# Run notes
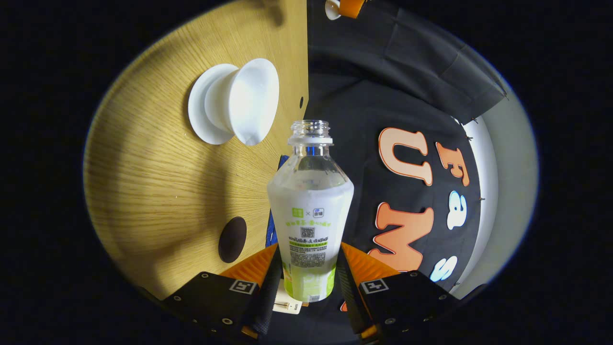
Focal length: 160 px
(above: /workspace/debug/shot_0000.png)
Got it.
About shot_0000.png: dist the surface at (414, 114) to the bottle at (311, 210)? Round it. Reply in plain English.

My estimate is 99 centimetres.

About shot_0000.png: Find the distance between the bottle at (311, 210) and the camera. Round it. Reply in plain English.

9 centimetres or so.

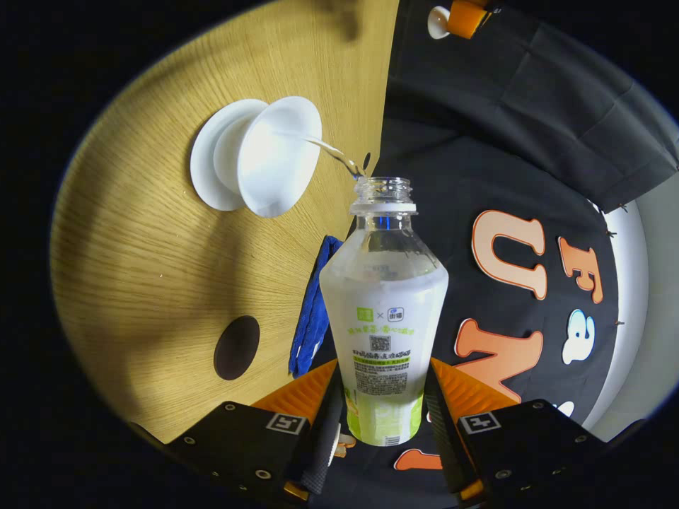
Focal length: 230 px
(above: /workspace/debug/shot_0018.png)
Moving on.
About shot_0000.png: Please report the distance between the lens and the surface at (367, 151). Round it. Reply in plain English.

Somewhere near 63 centimetres.

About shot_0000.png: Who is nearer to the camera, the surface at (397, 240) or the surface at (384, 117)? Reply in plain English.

The surface at (397, 240) is the nearer one.

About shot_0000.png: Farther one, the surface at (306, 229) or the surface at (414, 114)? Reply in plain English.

That would be the surface at (414, 114).

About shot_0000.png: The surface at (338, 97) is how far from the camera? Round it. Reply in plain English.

71 centimetres.

